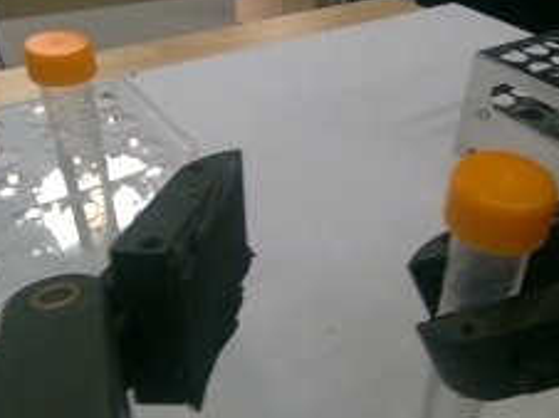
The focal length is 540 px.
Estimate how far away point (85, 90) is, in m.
0.18
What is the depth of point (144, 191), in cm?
21.9
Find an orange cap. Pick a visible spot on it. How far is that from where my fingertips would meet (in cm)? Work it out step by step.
Where the fingertips would meet: at (398, 189), depth ≈ 11.2 cm
Orange cap: at (503, 199), depth ≈ 10.2 cm
Ahead = object depth - fingertip depth = 10.2 - 11.2 = -1.0 cm
Right of the fingertips ≈ 1.9 cm
Down from the fingertips ≈ 0.2 cm
Distance = √(ahead² + right² + down²) = √((-1.0)² + 1.9² + 0.2²) = 2.2 cm
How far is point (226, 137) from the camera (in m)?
0.36
